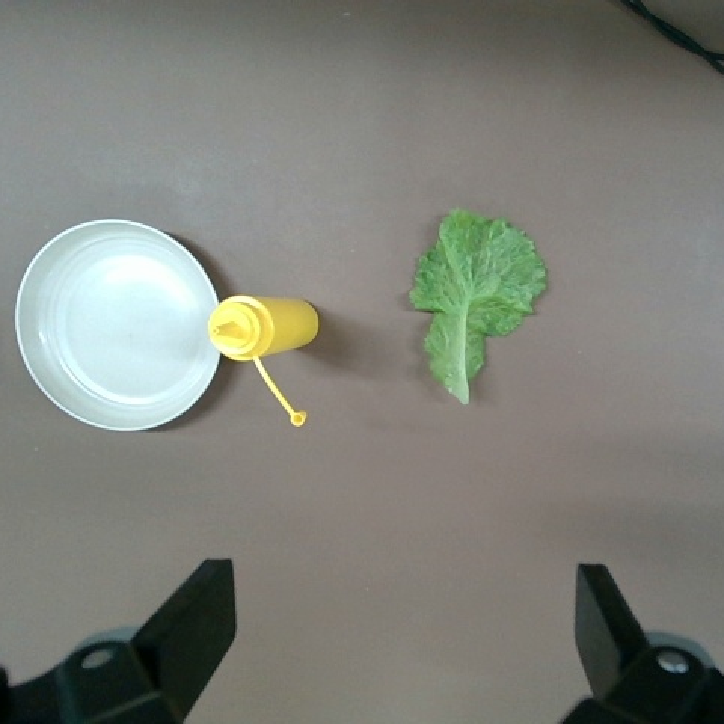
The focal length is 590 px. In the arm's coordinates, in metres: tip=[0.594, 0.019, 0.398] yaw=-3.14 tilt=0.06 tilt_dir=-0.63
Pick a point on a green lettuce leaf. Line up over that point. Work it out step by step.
Green lettuce leaf: pixel (480, 278)
Spot straight below the gripper: (452, 395)
Error right in the image ~ 0.026 m
Error up in the image ~ 0.107 m
Image right, in the arm's axes = (cos(yaw), sin(yaw)) = (cos(-3.14), sin(-3.14)) = (-1.000, -0.002)
Image up, in the arm's axes = (-sin(yaw), cos(yaw)) = (0.002, -1.000)
Move = error right * image right + error up * image up = 0.026 * (-1.000, -0.002) + 0.107 * (0.002, -1.000) = (-0.026, -0.107) m
Target = tip + move = (0.594, 0.019) + (-0.026, -0.107) = (0.568, -0.088) m
Length of the move = sqrt((-0.026)**2 + (-0.107)**2) = 0.110 m
Already lined up (within 0.02 m)? 0.110 >= 0.02, so no
